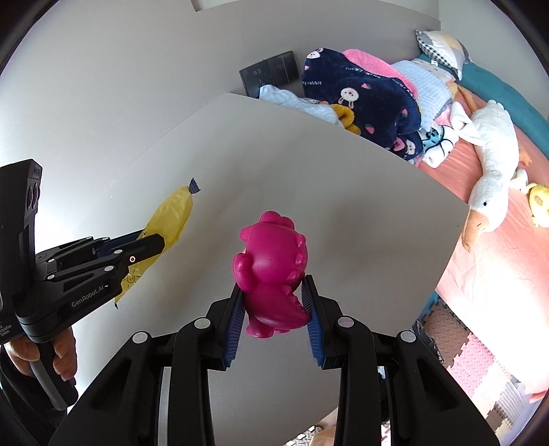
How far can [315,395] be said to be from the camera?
0.417 feet

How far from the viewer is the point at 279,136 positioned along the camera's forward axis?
26.8 centimetres

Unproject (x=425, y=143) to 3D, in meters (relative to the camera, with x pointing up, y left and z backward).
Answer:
(0.263, -0.457, -0.474)

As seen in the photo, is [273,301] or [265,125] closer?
[273,301]

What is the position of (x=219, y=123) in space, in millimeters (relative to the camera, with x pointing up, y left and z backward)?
(185, 95, -323)

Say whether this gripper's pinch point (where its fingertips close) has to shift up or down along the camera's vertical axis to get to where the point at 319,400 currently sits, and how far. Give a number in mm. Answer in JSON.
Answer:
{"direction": "down", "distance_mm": 98}

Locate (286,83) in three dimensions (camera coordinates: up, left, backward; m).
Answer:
(0.390, -0.033, -0.458)

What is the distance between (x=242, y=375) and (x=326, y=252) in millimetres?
130

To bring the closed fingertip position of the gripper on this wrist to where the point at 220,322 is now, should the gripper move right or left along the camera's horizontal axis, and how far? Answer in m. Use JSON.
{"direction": "left", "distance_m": 0.023}

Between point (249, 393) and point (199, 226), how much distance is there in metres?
0.176

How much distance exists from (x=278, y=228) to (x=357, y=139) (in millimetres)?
203

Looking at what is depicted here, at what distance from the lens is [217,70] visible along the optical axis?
338 mm

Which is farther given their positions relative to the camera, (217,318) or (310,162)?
(310,162)

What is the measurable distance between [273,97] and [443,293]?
926mm

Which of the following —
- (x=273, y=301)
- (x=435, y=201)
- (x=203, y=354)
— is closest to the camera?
(x=203, y=354)

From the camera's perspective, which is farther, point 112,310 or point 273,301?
point 112,310

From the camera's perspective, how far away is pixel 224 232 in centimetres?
21.3

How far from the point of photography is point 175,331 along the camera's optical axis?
173 mm

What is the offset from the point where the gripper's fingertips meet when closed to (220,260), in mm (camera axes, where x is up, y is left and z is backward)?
(8, 53, -70)

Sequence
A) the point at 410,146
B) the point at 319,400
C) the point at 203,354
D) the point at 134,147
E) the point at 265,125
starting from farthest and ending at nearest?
the point at 410,146, the point at 134,147, the point at 265,125, the point at 319,400, the point at 203,354

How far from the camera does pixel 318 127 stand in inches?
10.32

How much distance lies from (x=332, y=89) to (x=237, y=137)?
0.269 metres

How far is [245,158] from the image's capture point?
26.0 cm

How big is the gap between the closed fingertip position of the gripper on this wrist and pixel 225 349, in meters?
0.066

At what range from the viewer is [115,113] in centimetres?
25.7

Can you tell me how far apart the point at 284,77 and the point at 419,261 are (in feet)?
1.713

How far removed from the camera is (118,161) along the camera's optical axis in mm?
319
